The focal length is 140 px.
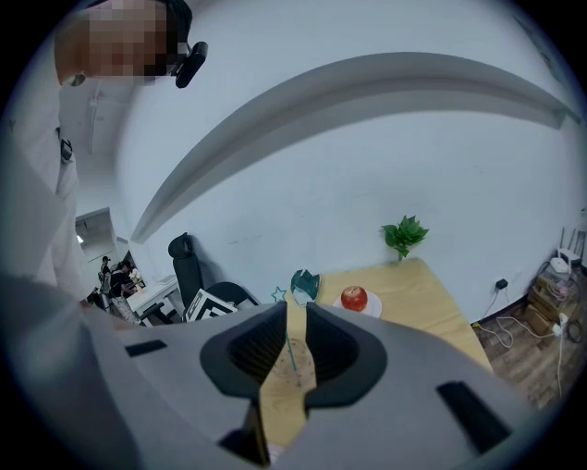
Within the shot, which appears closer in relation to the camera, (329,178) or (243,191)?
(329,178)

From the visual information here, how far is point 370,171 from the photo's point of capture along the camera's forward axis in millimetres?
461

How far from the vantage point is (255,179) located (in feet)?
2.05

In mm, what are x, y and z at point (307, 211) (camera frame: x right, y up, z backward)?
(60, 102, -593)

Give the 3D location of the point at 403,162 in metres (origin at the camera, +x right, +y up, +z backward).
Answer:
(0.411, 0.272, -0.404)

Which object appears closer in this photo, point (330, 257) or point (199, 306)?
point (199, 306)

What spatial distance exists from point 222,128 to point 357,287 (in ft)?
2.53

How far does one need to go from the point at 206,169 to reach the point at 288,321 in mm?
884

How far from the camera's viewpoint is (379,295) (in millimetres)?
403

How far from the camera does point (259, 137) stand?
0.55 meters

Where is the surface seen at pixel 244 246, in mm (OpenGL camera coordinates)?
(-283, -67, -780)

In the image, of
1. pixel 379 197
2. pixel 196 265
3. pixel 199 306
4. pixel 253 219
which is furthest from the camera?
pixel 196 265

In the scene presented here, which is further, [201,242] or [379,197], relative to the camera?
[201,242]

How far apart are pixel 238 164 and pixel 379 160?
2.074 ft

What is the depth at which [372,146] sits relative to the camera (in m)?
0.43

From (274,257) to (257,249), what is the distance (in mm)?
106

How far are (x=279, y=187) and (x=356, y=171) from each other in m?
0.33

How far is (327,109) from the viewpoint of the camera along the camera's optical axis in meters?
0.43

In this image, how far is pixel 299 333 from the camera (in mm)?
382

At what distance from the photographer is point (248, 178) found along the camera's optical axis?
2.073ft

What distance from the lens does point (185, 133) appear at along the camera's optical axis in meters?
0.49

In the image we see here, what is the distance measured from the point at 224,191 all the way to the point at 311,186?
484 mm

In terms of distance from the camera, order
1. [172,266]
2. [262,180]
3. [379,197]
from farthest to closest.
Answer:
[172,266]
[262,180]
[379,197]
